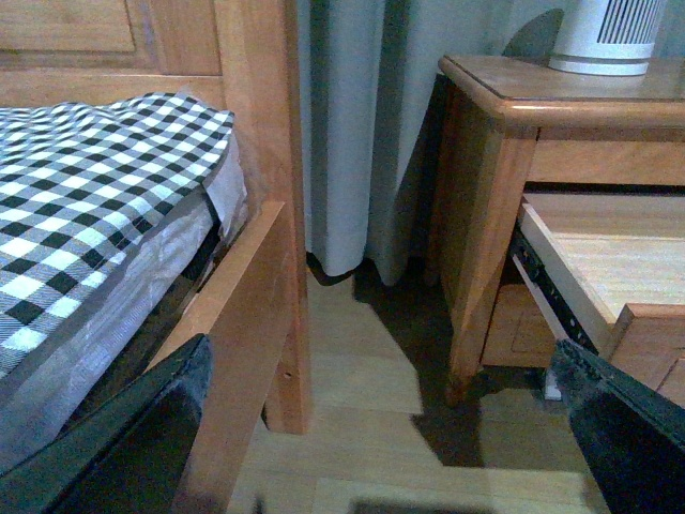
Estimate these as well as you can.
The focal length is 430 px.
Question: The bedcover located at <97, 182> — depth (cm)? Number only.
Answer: 24.3

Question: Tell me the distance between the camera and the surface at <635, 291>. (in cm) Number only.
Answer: 35.9

